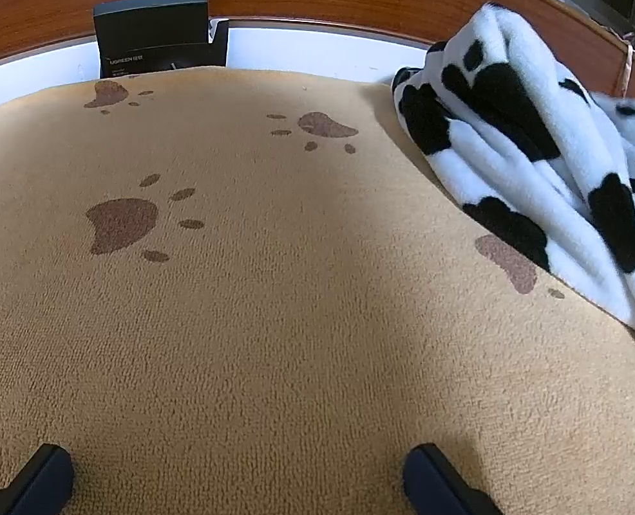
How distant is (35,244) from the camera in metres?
0.148

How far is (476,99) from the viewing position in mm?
207

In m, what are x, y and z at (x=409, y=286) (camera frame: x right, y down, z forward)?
(0.038, 0.011, 0.160)

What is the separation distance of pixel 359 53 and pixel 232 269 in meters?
0.316

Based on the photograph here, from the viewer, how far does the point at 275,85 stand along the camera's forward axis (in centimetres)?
31.8

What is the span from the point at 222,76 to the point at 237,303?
25.9cm

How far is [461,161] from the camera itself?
0.726 feet

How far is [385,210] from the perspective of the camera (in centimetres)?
19.9

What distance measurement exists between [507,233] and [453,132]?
0.067 metres

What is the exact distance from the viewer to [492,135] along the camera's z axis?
205 millimetres

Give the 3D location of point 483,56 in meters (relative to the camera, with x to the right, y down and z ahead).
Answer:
(0.099, -0.117, 0.192)

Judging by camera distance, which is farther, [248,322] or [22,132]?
[22,132]

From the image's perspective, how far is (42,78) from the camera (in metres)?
0.307

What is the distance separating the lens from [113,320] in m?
0.125

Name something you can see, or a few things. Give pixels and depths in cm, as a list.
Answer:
- dark box [156,41]: 29.8 cm

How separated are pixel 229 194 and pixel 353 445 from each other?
130 mm

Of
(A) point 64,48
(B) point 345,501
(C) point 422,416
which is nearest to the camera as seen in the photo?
(B) point 345,501

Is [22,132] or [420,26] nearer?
[22,132]
